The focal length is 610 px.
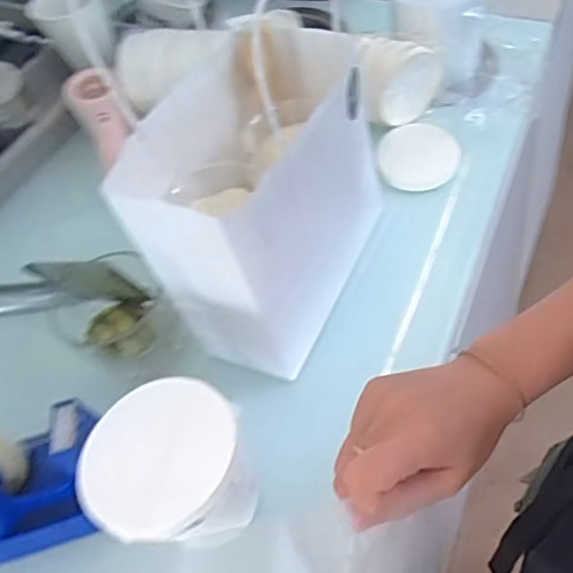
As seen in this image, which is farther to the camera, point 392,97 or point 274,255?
point 392,97

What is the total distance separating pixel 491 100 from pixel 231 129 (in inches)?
10.91

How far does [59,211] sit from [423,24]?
1.440ft

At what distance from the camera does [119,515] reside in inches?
15.27

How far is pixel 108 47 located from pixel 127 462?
534 millimetres

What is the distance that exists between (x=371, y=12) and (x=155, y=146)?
1.518ft

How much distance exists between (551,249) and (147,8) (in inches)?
40.42

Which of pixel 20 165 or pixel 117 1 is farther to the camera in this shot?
pixel 117 1

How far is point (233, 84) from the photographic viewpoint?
18.35 inches

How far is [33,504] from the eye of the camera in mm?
474

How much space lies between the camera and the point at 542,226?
1.372 metres

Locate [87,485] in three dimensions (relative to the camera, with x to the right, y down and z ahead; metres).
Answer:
(-0.106, 0.109, 0.393)

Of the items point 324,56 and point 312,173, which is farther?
point 324,56

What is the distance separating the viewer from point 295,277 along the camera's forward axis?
0.447 metres

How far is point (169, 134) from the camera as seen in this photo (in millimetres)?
442

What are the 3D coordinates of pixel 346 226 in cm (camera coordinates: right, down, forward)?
(5.2, -5.1, 50.2)

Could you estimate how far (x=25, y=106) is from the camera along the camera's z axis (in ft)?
2.238

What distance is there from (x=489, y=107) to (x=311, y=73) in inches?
8.38

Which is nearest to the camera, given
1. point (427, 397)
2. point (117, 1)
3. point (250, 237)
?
point (427, 397)

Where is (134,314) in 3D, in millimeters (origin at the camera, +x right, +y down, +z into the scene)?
(-115, 19, 532)

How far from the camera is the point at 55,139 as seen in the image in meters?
0.689

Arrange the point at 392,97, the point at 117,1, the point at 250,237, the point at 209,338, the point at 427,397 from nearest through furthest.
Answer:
the point at 427,397 < the point at 250,237 < the point at 209,338 < the point at 392,97 < the point at 117,1

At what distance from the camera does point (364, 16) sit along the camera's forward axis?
0.766 m
